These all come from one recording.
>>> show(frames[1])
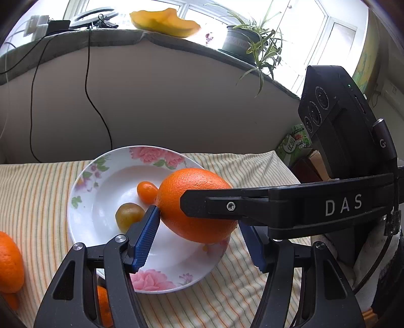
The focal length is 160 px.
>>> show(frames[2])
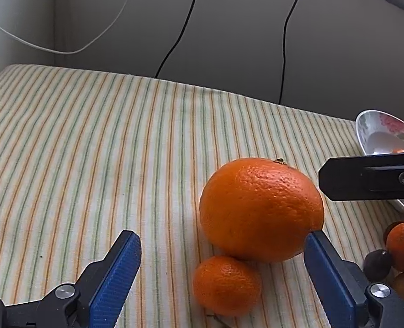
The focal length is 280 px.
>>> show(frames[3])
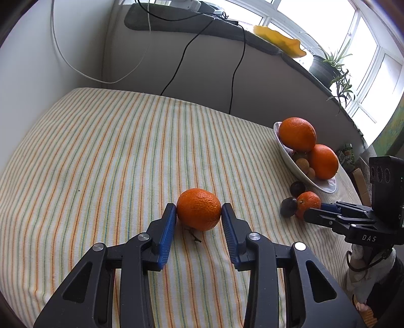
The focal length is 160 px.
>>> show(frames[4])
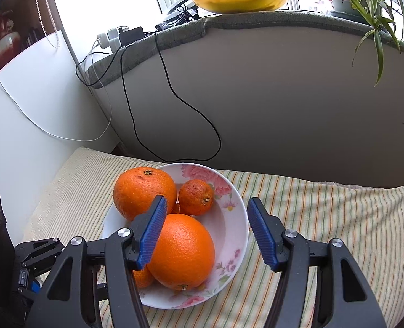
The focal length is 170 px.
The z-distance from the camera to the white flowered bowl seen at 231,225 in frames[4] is 6.2 inches.
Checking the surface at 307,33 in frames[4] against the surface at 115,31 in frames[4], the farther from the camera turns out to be the surface at 115,31 in frames[4].
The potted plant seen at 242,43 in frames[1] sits 13.3 inches from the camera.
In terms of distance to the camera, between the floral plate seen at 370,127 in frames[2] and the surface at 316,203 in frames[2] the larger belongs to the floral plate seen at 370,127 in frames[2].
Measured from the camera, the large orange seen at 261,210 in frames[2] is 5.2 inches away.
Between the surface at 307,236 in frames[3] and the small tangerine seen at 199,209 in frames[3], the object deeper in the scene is the surface at 307,236 in frames[3].
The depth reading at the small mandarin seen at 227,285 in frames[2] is 5.0 inches.
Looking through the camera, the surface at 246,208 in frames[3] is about 6.2 inches away.
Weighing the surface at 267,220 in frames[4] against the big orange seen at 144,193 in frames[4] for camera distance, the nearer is the surface at 267,220 in frames[4].
